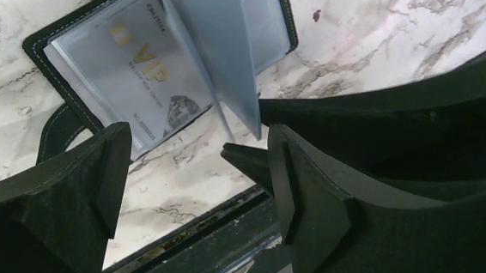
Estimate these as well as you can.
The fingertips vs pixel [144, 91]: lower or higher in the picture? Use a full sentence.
The fingertips are lower in the picture.
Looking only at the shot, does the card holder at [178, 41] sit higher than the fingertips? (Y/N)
Y.
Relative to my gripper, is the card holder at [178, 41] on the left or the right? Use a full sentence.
To reach the card holder at [178, 41], the hand has to go left.
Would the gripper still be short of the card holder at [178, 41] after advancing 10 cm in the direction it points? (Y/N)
N.
